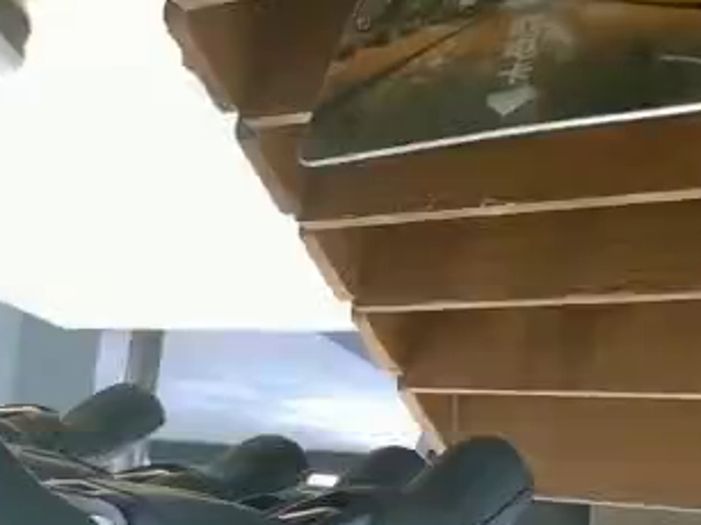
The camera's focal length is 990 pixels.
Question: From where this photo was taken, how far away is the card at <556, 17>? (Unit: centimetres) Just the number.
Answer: 11

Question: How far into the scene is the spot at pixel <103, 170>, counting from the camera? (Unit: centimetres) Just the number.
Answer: 43

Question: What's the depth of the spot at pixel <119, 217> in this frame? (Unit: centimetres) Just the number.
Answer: 50

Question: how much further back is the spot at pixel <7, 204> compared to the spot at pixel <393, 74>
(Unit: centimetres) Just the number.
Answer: 37

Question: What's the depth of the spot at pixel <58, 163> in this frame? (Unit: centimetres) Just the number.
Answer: 43

